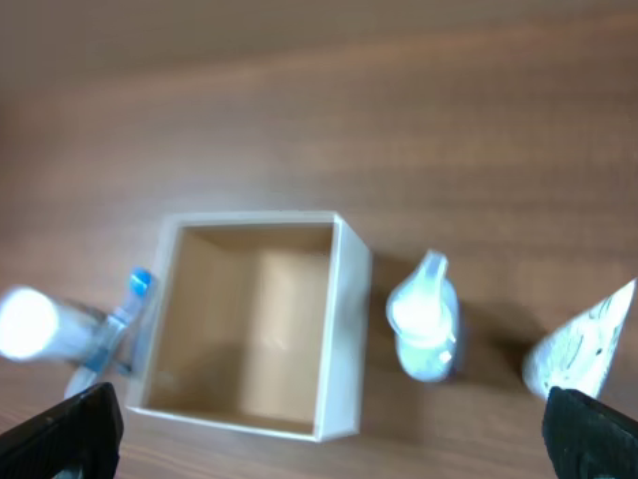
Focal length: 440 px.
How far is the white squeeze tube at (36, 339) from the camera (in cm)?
47.9
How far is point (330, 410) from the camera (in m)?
0.356
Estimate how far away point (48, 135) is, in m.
0.740
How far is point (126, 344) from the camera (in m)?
0.552
